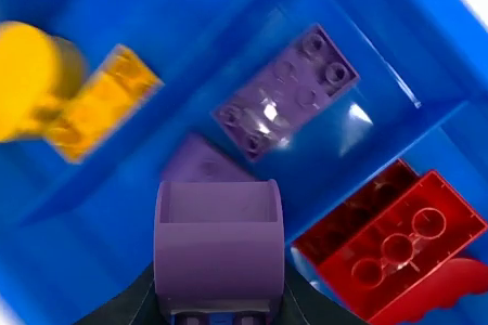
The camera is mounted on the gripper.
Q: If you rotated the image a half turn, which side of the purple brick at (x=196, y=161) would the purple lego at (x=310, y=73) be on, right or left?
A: left
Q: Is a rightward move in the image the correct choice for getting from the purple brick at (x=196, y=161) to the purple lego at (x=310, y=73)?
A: yes
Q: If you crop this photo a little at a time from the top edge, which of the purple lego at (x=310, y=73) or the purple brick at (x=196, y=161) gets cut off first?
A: the purple lego
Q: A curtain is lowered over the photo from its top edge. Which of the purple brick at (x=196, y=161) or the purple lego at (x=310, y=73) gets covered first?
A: the purple lego
